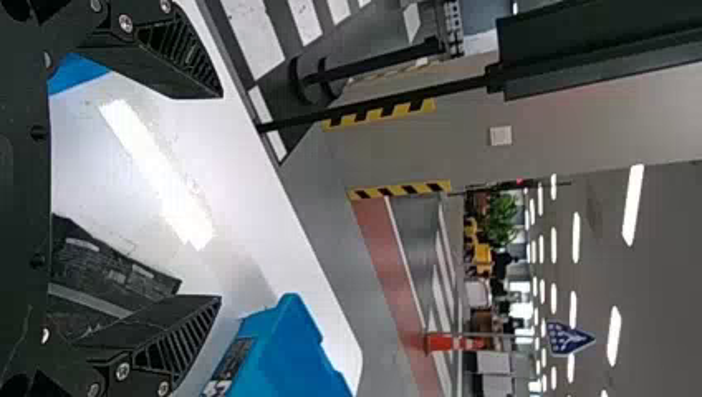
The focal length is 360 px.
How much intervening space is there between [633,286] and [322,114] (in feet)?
15.979

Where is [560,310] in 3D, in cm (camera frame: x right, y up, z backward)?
(441.0, -239.1, -750.2)

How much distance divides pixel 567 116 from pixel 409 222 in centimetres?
283.2

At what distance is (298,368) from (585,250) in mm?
6876

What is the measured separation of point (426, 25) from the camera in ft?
28.131

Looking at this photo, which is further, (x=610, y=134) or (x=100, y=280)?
(x=610, y=134)

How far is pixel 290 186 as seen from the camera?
2072mm

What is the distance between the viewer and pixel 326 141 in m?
2.584

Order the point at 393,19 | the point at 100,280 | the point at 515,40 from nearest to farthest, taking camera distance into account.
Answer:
the point at 100,280 → the point at 515,40 → the point at 393,19

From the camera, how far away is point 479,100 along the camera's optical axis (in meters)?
2.162

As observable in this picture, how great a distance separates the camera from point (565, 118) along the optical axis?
2101 mm

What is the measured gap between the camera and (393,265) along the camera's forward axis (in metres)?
3.890

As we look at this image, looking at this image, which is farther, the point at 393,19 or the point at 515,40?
the point at 393,19

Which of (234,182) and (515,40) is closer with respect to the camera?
(234,182)

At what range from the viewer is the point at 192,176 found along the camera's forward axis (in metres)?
0.421

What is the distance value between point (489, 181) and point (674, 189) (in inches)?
101.80

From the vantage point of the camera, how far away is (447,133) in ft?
7.659

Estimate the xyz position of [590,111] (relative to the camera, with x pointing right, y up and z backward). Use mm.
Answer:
(1376, 494, -2047)

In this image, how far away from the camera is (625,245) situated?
15.331 feet

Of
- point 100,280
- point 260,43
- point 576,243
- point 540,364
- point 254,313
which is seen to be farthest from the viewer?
point 540,364

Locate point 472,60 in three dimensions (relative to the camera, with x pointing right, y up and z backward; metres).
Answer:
(0.894, 1.012, -2.632)

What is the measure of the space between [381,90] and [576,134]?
130.1 cm

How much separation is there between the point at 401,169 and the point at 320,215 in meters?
0.680
